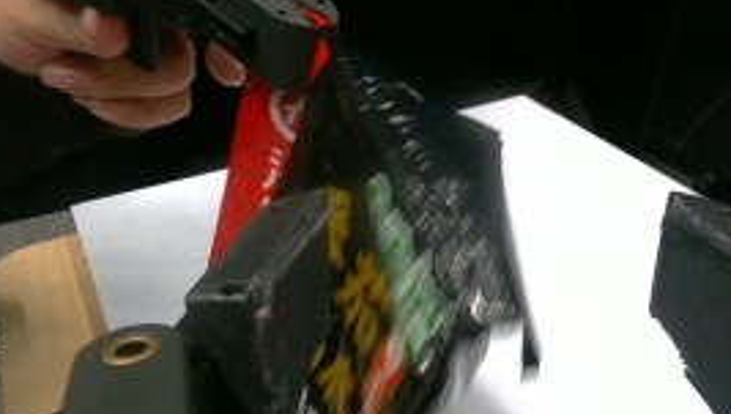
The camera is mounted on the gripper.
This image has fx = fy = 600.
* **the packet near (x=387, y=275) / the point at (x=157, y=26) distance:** 13.2cm
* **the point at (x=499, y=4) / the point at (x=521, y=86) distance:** 27.3cm
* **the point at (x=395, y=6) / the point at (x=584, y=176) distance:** 94.9cm
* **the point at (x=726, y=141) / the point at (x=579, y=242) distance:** 133.7cm
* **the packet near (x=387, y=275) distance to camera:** 12.7cm
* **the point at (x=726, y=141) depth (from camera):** 152.5cm
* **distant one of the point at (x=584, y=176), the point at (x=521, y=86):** the point at (x=521, y=86)
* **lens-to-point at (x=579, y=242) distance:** 48.2cm
